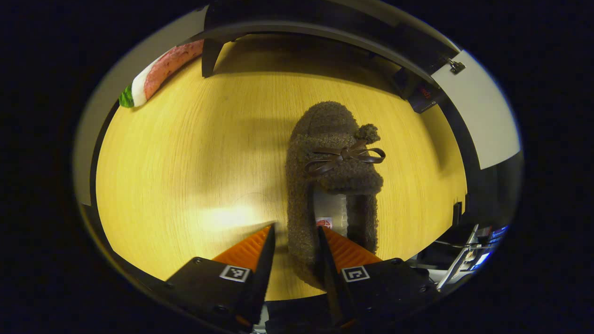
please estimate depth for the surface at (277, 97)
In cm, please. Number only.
21.4
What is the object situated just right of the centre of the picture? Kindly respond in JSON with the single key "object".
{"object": "brown fuzzy shoe with a bow"}
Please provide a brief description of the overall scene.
A wide-angle camera looks down upon a light wooden surface on which a single brown, fuzzy shoe with a bow rests. Two orange-tipped gripper fingers bearing black and white markers extend from the bottom, with the right one at the opening of the shoe. A pink, white and green object lies at the upper left, and the corners of the picture are dark.
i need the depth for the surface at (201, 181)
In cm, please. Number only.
16.3
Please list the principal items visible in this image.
The image shows a brown fuzzy shoe, a light wooden tabletop, two orange and black gripper fingers, a pink, white and green object, and some dark equipment around the edges.
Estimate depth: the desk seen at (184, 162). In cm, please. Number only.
16.5
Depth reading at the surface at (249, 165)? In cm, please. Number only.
17.9
